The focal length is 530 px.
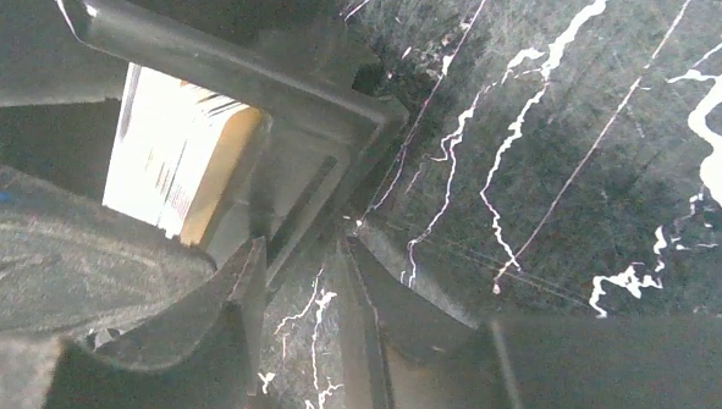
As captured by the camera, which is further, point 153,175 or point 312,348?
point 312,348

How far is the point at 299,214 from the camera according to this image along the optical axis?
13.7 centimetres

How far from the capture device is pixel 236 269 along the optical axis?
11.2cm

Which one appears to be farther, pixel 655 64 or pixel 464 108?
pixel 464 108

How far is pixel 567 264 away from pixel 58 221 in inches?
4.28

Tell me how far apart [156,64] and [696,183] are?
107 millimetres

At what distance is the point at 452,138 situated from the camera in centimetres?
13.9

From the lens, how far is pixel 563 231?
126 millimetres

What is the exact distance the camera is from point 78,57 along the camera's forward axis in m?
0.159

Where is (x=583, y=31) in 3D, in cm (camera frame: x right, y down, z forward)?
(4.5, -3.6, 11.1)

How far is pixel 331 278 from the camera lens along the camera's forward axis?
0.188 meters

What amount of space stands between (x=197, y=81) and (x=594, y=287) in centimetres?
9.8

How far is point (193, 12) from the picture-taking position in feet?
0.387

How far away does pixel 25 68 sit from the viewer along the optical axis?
0.158 metres

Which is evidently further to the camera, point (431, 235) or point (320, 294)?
point (320, 294)

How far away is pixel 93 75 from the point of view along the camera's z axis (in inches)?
6.48

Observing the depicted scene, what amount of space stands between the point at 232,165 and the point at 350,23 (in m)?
0.058

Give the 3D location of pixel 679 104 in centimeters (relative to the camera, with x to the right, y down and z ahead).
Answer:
(5.9, -1.9, 10.4)

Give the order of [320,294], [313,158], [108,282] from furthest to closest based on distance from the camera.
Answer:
1. [320,294]
2. [313,158]
3. [108,282]

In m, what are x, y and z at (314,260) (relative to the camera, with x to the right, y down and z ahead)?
(-0.017, 0.020, 0.191)

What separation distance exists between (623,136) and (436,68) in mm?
46

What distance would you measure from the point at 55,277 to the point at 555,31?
4.47 inches

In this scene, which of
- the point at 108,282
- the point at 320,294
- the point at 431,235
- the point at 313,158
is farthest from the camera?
the point at 320,294
